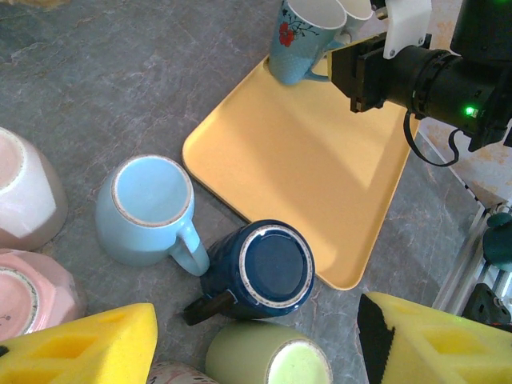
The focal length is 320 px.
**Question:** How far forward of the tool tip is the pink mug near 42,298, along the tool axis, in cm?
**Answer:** 6.0 centimetres

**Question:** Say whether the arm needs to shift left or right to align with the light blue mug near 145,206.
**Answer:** left

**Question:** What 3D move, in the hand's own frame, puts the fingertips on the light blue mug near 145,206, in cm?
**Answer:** 7.9 centimetres left, 3.4 centimetres down and 12.7 centimetres forward

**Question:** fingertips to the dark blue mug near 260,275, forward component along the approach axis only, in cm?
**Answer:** 13.5 centimetres

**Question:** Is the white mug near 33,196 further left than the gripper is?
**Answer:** yes

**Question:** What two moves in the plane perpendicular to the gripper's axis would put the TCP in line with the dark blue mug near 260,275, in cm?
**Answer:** 0.4 centimetres right and 10.3 centimetres down

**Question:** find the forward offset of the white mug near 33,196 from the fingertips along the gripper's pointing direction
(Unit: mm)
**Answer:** 120 millimetres

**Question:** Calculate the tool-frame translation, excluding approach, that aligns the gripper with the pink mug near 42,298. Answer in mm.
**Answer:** 120 millimetres left and 57 millimetres down

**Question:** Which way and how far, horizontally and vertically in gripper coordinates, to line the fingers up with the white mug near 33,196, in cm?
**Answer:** 15.3 centimetres left and 2.3 centimetres down

